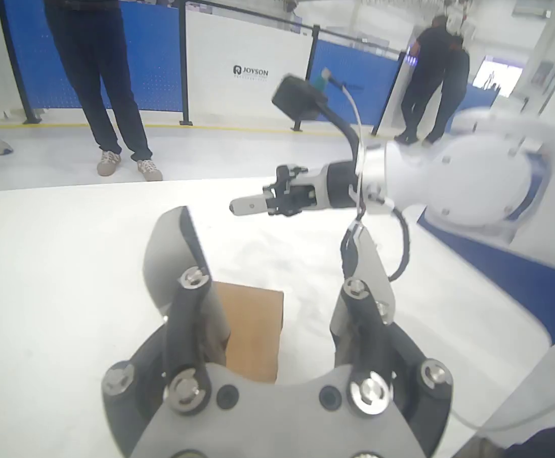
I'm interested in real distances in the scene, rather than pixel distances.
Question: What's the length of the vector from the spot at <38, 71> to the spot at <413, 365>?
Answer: 3.36 m

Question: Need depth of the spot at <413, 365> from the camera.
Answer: 0.07 m

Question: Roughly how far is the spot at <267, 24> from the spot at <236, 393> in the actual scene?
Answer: 3.46 m

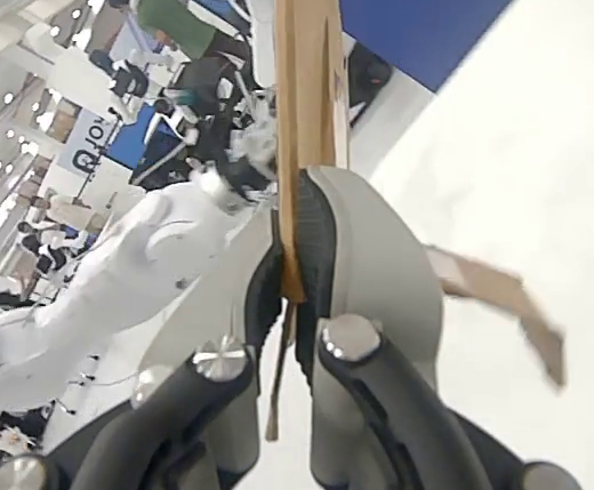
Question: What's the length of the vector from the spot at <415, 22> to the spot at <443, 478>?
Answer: 1.60 m

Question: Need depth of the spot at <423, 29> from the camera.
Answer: 1.50 m

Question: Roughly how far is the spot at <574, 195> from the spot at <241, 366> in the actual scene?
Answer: 0.46 m

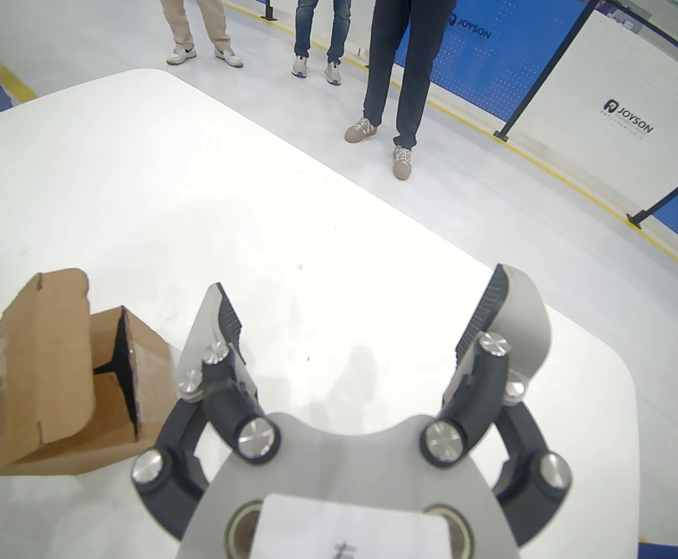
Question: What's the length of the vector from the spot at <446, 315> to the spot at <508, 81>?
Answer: 2.71 m

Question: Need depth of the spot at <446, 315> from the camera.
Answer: 0.31 m

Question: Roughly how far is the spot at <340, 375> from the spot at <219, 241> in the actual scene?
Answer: 0.20 m

